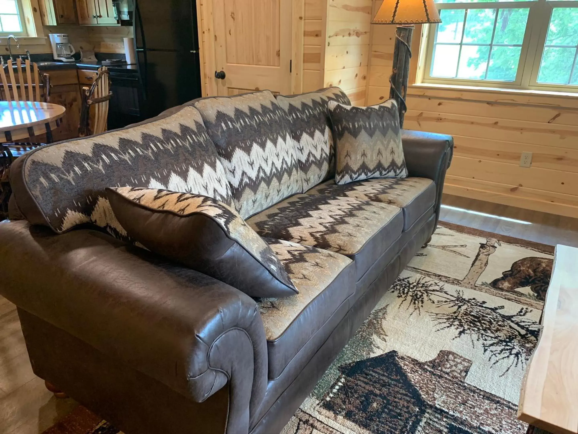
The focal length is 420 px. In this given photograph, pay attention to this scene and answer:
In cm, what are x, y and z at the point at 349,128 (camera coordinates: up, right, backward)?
(50, 34, -242)

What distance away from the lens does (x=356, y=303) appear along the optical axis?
66.6 inches

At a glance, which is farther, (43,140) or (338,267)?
(43,140)

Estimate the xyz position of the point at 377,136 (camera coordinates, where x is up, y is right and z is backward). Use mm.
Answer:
(462, 512, -2447)

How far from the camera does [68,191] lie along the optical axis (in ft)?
3.99

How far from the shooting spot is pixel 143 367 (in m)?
0.93

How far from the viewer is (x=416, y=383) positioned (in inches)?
64.9

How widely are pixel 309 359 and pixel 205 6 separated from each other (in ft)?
9.97

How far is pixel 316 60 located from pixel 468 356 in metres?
2.21

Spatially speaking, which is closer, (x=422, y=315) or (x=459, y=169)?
(x=422, y=315)

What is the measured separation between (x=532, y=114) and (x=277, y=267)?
9.39 ft

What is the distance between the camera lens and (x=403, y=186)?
2.35 metres

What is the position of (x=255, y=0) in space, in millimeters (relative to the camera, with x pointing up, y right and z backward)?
(1609, -251, -3145)

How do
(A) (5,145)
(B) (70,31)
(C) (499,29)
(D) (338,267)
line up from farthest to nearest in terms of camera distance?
(B) (70,31), (C) (499,29), (A) (5,145), (D) (338,267)

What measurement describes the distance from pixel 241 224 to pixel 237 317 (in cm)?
26

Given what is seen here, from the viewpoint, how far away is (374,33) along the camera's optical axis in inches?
144

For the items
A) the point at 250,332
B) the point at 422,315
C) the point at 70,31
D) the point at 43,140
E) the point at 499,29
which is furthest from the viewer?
the point at 70,31

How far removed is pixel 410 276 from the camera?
2412 mm

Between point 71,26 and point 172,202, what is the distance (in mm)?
5077

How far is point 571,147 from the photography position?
3109 millimetres

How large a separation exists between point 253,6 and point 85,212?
2.49 m

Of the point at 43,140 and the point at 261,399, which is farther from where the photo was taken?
the point at 43,140

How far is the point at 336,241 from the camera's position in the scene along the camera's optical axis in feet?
5.53
